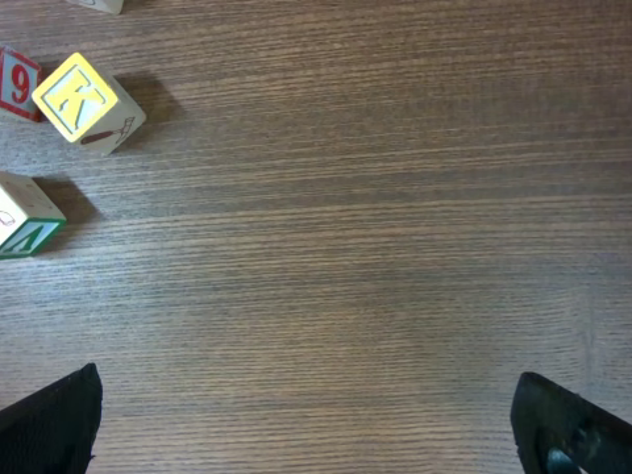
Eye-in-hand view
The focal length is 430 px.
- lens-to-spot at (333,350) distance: 21.2 cm.
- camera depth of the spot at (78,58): 18.5 cm.
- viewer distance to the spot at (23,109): 20.3 cm.
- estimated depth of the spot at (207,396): 21.4 cm.
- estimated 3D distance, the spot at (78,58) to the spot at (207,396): 17.0 cm.
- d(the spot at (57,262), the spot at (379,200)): 16.8 cm.
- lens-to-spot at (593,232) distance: 20.9 cm.
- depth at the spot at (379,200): 21.2 cm.
